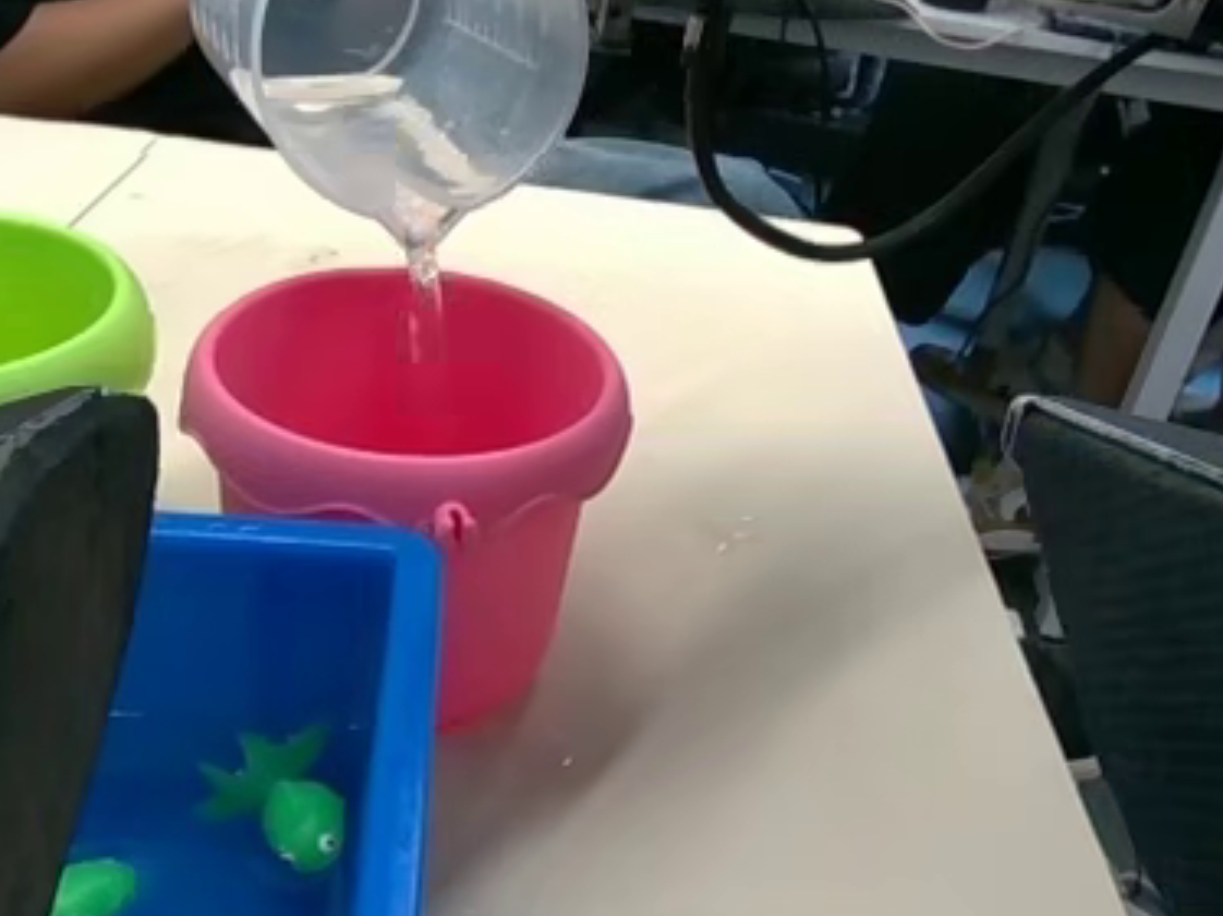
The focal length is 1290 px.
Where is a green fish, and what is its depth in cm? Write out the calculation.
Location: (302, 812)
Edges: (265, 741), (280, 854)
Apparent size = √((280 - 265)² + (854 - 741)²) = 114 px
Actual size ≈ 2.8 cm
Depth = focal length × actual size / apparent size = 1290 × 2.8 / 114 = 31.7 cm
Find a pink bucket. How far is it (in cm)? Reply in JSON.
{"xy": [482, 479], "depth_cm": 30.8}
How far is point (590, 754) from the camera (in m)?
0.352
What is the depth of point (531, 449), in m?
0.316
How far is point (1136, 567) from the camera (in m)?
0.083
